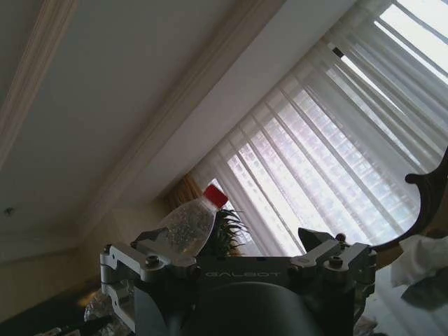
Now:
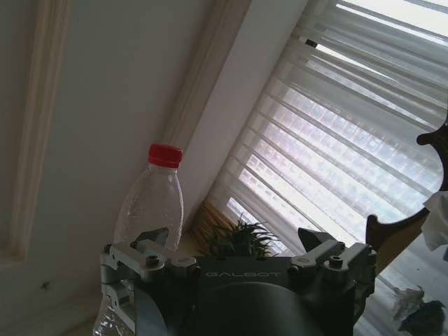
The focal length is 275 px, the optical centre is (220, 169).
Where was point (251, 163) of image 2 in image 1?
[243, 151]
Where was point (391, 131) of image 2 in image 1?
[383, 161]
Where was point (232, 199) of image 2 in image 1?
[215, 180]
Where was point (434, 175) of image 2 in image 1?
[407, 212]
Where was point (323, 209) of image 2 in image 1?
[297, 214]
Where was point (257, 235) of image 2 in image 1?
[229, 222]
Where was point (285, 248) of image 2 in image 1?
[250, 240]
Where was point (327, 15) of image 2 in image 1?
[361, 30]
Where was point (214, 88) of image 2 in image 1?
[230, 66]
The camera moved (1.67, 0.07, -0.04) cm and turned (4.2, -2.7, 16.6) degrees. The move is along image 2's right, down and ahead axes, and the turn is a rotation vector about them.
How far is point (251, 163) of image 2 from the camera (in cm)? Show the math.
Match in image 1: (243, 151)
Lens distortion: small
Without the rotation = (243, 151) rotated by (-4.2, 2.7, -16.6) degrees = (253, 163)
Shift in x = 253 - 251 = 2 px, too small to triangulate
Estimated depth ≈ 286.8 cm
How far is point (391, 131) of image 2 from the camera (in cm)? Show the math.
Match in image 1: (383, 161)
Lens distortion: small
Without the rotation = (383, 161) rotated by (-4.2, 2.7, -16.6) degrees = (393, 132)
Shift in x = 393 - 391 = 2 px, too small to triangulate
Estimated depth ≈ 207.6 cm
